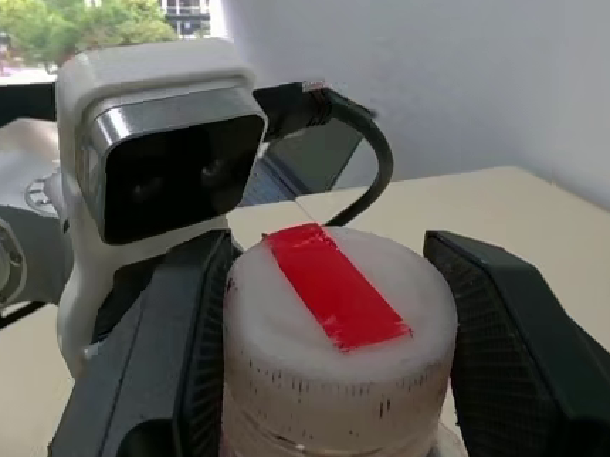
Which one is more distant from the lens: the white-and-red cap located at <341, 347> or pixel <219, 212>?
pixel <219, 212>
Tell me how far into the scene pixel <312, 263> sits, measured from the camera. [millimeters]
92 mm
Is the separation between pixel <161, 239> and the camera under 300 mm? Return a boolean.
true
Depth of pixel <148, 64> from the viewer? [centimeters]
12.0 cm
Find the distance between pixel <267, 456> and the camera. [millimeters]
86 mm
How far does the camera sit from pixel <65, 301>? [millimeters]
155 mm
